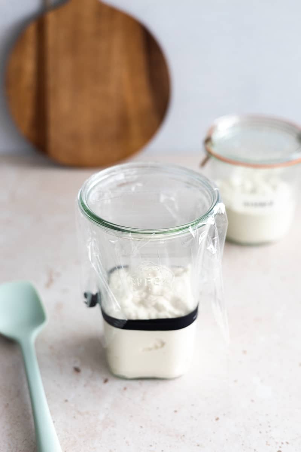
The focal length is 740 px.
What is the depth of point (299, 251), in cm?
82.7
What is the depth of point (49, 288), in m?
0.748
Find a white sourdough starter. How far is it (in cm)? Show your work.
Position in the image: (149, 305)
Opposite edges: (146, 376), (153, 265)
Size in pixels = √((153 − 146)² + (376 − 265)²) = 111 px
Real size ≈ 9.1 cm
Distance from the camera = focal length × real size / size in pixels = 740 × 9.1 / 111 = 60.7 cm
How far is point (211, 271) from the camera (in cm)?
61.8
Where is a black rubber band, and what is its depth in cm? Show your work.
Position in the image: (152, 322)
Opposite edges: (105, 321), (194, 321)
Size in pixels = 194 − 105 = 89 px
Real size ≈ 7.1 cm
Distance from the camera = focal length × real size / size in pixels = 740 × 7.1 / 89 = 59.0 cm
